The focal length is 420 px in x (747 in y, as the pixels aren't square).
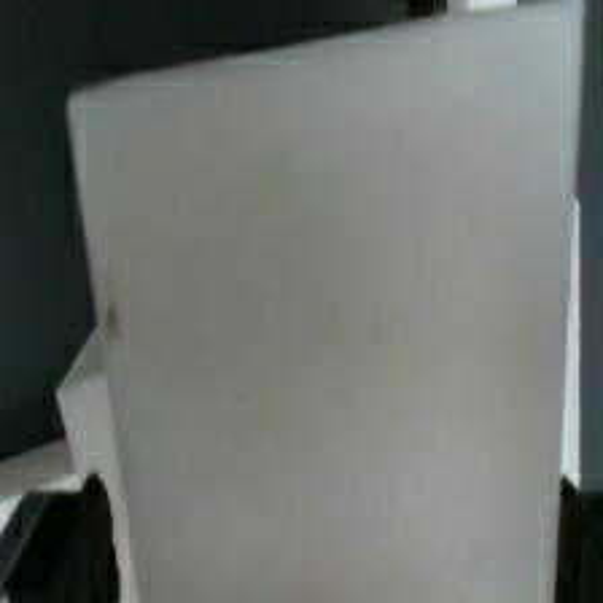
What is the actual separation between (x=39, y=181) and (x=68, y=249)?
2.4 cm

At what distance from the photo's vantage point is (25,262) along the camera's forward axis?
9.23 inches

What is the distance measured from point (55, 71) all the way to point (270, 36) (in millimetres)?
109

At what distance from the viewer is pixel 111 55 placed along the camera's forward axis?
214 mm

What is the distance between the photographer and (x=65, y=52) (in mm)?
213

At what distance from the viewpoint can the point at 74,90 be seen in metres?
0.217

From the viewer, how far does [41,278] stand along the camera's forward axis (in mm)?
236

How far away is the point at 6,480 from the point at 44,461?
2.1cm

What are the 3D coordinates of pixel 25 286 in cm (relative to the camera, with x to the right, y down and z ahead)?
(-15.6, -0.3, 23.7)

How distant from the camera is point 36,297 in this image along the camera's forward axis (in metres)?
0.238

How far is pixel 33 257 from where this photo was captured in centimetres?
23.4

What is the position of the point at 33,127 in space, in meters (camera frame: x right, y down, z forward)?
(-0.141, -0.049, 0.220)

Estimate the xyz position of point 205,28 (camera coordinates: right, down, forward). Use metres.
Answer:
(-0.050, -0.075, 0.212)

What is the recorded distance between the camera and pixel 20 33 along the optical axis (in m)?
0.211

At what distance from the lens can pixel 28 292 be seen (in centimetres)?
23.8
